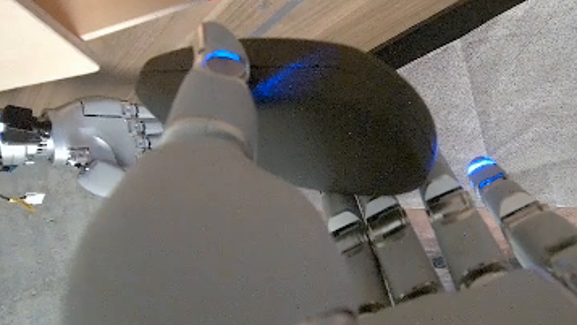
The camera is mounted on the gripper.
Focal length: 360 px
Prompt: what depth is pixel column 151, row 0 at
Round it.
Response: 10 in

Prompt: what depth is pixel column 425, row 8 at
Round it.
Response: 22 in

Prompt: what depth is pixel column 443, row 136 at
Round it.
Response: 21 in

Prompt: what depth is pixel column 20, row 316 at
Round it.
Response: 30 in

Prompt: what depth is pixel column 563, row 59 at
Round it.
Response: 16 in

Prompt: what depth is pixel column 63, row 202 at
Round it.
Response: 34 in

